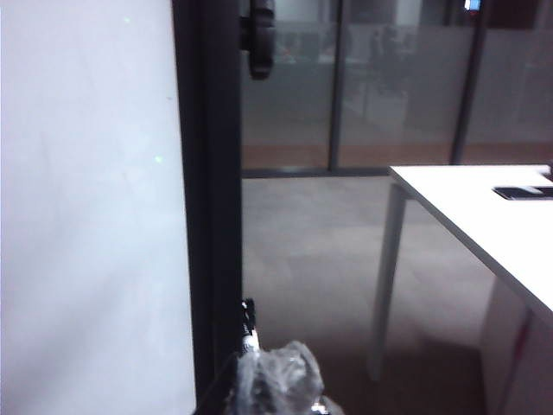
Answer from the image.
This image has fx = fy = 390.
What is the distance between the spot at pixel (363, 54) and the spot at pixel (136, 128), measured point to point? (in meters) 2.845 m
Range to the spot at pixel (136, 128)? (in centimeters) 24.0 cm
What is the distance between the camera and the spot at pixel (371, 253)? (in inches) 83.3 in
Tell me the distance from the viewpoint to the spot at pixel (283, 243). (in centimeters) 219.1 cm
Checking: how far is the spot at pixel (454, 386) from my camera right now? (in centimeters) 133.0 cm
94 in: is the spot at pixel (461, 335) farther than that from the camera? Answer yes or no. no
